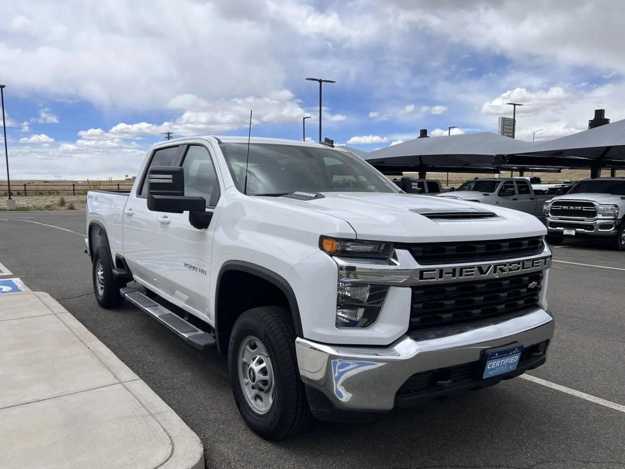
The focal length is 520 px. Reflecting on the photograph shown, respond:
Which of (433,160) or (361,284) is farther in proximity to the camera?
(433,160)

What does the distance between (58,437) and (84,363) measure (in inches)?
46.8

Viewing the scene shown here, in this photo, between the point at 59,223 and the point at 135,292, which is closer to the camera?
the point at 135,292

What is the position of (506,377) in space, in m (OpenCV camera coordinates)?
(1.13, 0.83, 3.00)

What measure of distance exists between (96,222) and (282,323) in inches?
171

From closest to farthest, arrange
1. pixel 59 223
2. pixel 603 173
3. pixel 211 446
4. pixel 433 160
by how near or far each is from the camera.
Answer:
pixel 211 446, pixel 59 223, pixel 433 160, pixel 603 173

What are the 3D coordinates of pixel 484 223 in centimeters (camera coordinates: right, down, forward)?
(100, -6, 301)

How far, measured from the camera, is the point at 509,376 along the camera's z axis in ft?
9.91

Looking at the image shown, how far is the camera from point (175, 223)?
415 centimetres

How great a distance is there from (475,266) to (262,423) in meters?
1.56

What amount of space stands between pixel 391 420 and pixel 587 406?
149 cm

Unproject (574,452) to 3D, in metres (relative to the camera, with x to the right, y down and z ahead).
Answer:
(1.57, 1.31, 3.10)

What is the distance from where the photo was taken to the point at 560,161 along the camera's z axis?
2823cm

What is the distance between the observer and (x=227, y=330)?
142 inches

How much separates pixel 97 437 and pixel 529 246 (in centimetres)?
283

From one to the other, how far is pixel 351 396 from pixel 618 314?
528cm

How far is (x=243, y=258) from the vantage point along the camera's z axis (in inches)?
126

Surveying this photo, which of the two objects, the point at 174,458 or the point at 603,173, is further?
the point at 603,173

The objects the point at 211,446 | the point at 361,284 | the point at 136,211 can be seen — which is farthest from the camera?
the point at 136,211

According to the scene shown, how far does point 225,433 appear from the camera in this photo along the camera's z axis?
330cm

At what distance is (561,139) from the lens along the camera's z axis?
20.8m

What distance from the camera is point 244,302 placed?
11.7 feet

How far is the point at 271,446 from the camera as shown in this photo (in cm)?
312
